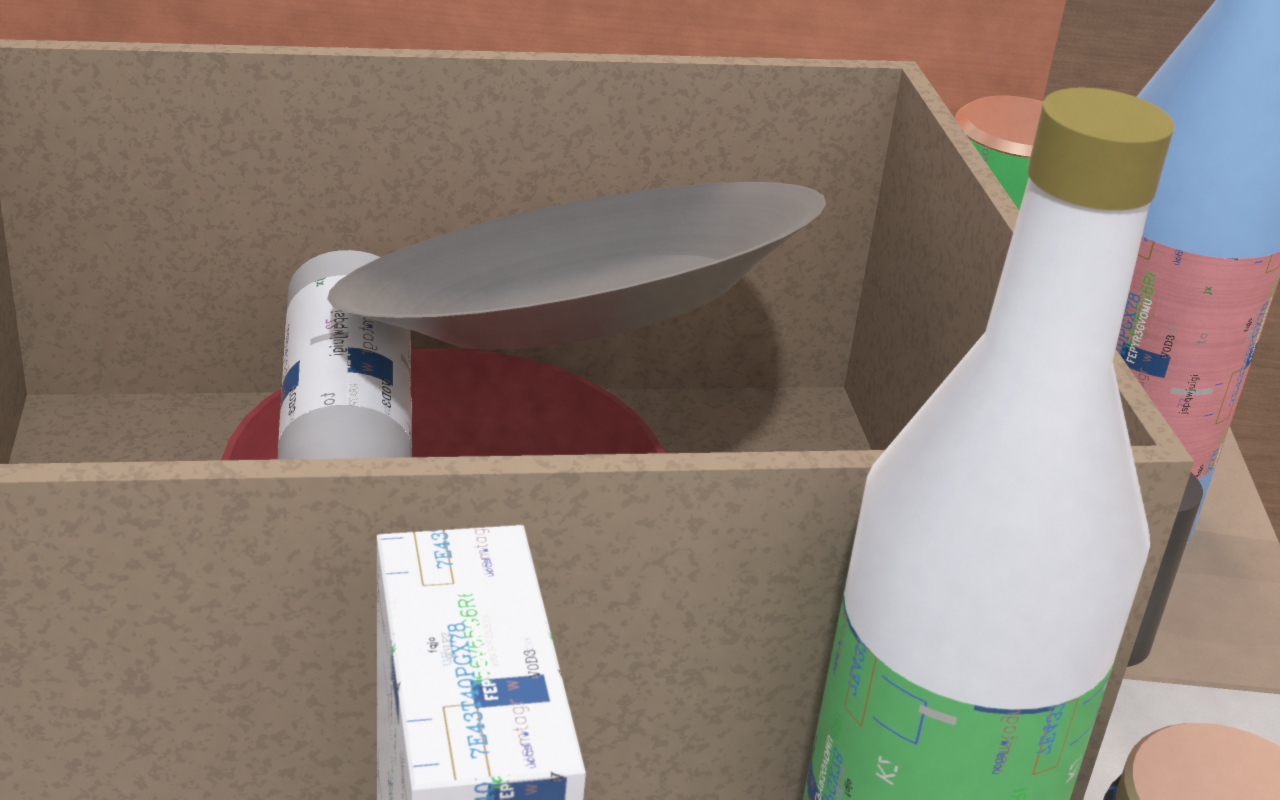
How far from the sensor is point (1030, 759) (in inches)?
17.96

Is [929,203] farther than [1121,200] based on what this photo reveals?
Yes

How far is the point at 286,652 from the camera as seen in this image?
1.630ft

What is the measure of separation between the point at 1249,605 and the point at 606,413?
0.287 meters

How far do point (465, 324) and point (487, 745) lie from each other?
22.7cm

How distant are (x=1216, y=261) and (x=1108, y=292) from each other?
286mm

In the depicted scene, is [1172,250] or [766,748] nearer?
[766,748]

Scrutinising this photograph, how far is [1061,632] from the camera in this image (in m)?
0.431

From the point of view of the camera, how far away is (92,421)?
758 mm

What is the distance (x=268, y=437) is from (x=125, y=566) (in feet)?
0.799

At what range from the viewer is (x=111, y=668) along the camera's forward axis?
49.1 centimetres

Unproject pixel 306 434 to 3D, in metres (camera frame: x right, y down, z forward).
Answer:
(-0.122, 0.013, 0.622)

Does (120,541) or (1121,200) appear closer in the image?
(1121,200)

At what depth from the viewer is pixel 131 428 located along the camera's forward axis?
0.756 metres

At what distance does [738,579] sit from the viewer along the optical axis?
0.506 m

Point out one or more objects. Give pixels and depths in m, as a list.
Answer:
- plate (579, 265): 0.700 m

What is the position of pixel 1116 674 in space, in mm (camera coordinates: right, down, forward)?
(155, 89, 553)

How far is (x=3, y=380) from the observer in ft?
2.359
